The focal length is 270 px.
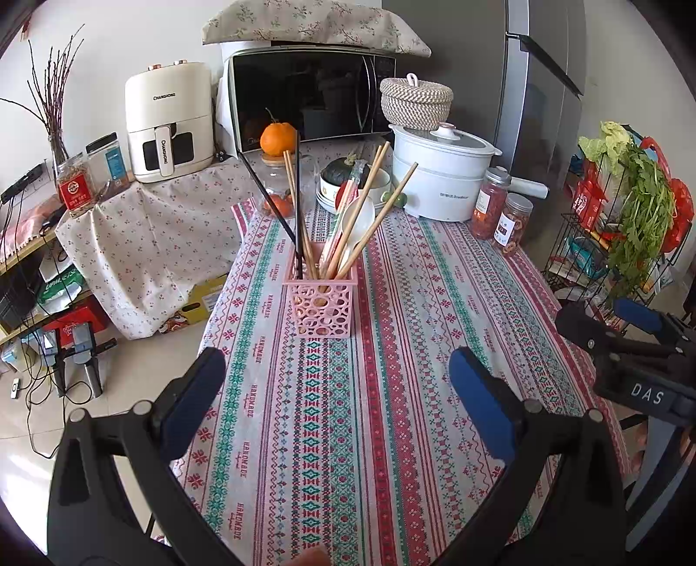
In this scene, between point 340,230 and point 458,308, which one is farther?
point 458,308

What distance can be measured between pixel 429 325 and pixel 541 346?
18.6 cm

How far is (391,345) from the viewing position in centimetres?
32.2

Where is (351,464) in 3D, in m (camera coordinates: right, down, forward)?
(0.015, 0.184, 0.212)

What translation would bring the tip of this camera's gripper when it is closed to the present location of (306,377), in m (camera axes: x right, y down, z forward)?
(-0.034, 0.083, 0.158)

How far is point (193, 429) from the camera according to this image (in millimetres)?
70

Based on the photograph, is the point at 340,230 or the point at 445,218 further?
the point at 445,218

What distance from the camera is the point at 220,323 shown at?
343 mm

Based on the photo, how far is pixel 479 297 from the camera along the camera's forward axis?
383 millimetres

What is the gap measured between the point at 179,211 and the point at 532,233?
138.8cm

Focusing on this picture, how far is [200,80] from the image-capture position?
444 millimetres

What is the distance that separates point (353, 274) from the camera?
0.275m

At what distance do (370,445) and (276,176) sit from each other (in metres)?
0.481

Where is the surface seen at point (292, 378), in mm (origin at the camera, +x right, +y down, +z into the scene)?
(-50, 119, 287)

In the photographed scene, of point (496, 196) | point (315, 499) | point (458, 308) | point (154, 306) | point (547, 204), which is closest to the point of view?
point (315, 499)

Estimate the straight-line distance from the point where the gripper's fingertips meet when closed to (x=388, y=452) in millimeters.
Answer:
176

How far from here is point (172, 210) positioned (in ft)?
1.856

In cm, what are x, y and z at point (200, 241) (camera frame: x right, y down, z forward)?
(-36.6, -8.7, 65.4)

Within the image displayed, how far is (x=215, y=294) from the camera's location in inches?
27.28

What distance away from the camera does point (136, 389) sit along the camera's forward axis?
52.6 cm

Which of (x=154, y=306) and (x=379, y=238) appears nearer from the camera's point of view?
(x=379, y=238)

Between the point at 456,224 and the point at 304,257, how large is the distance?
0.385 metres

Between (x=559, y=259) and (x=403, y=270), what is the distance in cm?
47.2

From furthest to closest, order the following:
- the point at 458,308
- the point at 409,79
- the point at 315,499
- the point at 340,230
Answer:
the point at 409,79 → the point at 458,308 → the point at 340,230 → the point at 315,499

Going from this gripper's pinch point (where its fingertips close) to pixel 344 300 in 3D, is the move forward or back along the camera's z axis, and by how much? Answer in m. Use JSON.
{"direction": "forward", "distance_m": 0.157}

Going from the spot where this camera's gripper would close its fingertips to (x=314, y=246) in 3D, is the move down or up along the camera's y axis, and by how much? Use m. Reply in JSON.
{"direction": "up", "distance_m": 0.069}

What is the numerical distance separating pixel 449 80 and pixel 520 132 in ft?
0.908
